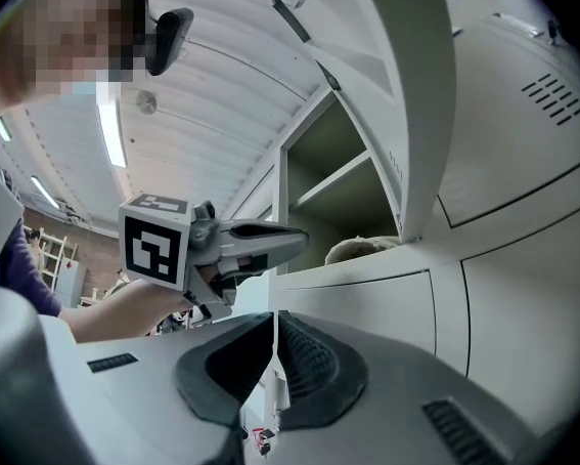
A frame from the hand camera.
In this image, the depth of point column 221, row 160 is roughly 1.72 m.
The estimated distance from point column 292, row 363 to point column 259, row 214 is 2.34 m.
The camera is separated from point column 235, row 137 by 1.46 m.
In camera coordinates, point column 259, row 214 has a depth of 2.34 m.
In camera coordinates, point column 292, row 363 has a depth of 0.08 m.
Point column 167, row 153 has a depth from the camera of 1.47 m.
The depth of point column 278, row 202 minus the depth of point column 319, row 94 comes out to -0.65 m.
